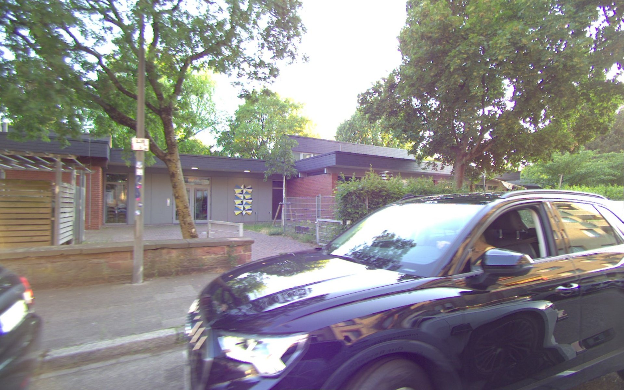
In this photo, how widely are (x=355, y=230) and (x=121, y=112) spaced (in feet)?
22.3

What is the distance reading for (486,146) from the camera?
47.8ft

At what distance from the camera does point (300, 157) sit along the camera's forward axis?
19210 millimetres

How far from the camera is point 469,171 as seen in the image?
1646 cm

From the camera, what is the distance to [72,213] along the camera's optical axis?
916 centimetres

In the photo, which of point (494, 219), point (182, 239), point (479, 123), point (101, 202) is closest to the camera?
point (494, 219)

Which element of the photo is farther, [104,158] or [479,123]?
[104,158]

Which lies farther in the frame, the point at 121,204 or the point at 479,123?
the point at 121,204

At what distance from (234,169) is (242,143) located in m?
15.9

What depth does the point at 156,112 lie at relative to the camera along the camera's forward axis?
7.42m

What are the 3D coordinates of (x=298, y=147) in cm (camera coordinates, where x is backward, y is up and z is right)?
(-2265, 341, -114)

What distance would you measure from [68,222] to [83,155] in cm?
689

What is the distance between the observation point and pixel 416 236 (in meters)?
3.48

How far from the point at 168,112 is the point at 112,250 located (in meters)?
3.43

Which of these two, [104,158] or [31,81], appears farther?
[104,158]

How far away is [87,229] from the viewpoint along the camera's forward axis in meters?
13.4

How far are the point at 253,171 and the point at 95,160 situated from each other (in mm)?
8665

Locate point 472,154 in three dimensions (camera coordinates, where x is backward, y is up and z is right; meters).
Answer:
(-13.24, 1.72, 6.53)

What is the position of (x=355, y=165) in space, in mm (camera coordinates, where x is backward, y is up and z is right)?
(-17877, 1709, 2310)

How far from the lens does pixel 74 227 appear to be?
9.56 m

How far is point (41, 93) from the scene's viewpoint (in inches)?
192

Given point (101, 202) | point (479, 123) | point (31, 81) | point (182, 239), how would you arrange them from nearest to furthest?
point (31, 81)
point (182, 239)
point (479, 123)
point (101, 202)

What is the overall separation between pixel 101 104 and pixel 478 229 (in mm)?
8070
